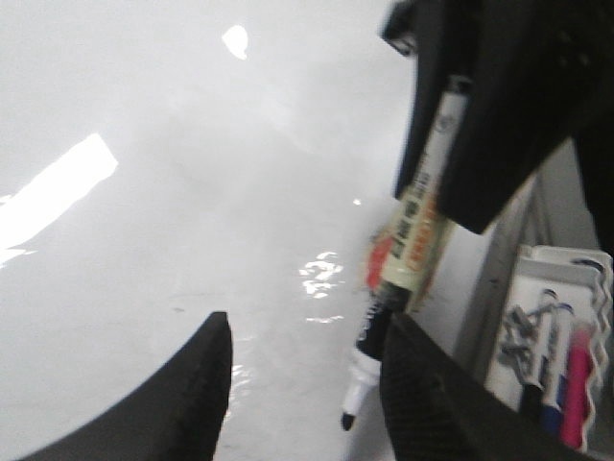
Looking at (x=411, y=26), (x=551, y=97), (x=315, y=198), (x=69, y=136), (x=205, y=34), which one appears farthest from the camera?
(x=205, y=34)

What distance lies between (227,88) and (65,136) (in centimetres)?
10.3

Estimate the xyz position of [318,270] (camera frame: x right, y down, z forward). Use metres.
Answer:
(0.006, 0.032, 0.255)

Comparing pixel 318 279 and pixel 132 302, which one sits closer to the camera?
pixel 132 302

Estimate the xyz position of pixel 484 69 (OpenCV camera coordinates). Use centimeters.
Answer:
(5.5, -4.4, 14.9)

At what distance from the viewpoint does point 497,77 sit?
14.4 cm

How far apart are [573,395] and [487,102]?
0.342 meters

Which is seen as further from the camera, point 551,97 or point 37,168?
point 37,168

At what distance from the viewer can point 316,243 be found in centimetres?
26.4

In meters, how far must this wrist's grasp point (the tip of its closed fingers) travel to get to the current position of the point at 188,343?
0.033

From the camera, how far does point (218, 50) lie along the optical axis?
31.7 cm

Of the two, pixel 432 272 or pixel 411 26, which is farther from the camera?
pixel 411 26

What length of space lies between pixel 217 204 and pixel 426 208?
0.128m

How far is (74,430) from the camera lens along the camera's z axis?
6.6 centimetres

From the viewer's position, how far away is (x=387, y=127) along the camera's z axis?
347 mm

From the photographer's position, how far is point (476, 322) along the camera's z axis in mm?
279

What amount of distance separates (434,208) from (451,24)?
0.208ft

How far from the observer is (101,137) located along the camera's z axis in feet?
0.803

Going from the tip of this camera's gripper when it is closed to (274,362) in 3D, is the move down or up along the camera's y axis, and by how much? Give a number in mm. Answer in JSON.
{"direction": "down", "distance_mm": 37}

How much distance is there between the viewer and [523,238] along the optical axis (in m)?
0.339

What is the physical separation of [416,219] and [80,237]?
148 mm

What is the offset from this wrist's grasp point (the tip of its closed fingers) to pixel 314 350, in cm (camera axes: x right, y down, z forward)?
(0.4, 3.4, 11.4)

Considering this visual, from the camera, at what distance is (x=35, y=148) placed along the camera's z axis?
227mm

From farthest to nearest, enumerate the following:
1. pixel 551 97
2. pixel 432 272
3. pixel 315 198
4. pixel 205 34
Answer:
pixel 205 34 > pixel 315 198 > pixel 432 272 > pixel 551 97

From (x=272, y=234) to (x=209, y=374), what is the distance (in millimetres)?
159

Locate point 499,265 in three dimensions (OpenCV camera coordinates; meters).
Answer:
(0.126, 0.035, 0.312)

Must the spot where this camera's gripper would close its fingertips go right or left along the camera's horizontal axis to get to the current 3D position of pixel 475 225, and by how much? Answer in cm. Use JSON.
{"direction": "right", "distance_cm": 5.6}
